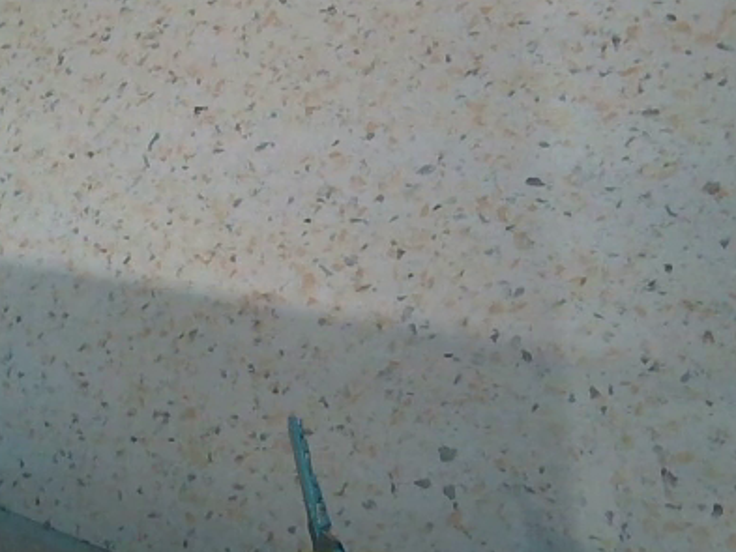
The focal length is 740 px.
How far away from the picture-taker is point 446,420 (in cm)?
17.4

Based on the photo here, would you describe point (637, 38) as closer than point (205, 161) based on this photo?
Yes

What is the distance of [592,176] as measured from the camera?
0.590 ft

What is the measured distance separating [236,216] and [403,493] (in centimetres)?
9.4

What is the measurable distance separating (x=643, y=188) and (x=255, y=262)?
103 mm

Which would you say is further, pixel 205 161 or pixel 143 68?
pixel 143 68

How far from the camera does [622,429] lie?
16.0cm

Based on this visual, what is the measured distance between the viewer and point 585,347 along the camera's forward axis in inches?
6.62

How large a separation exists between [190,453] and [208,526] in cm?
2.1

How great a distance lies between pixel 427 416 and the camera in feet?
0.578

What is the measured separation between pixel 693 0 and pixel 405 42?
7.4 centimetres

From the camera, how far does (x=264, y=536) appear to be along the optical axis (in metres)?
0.182

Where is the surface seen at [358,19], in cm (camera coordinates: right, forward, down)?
(-0.3, 22.0, -7.5)

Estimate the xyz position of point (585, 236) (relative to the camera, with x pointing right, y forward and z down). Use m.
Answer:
(0.051, 0.176, -0.009)

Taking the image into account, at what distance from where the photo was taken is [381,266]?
0.193 metres

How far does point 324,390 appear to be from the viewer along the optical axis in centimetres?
18.8

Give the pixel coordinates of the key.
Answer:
(313, 494)

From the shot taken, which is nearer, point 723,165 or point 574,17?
point 723,165
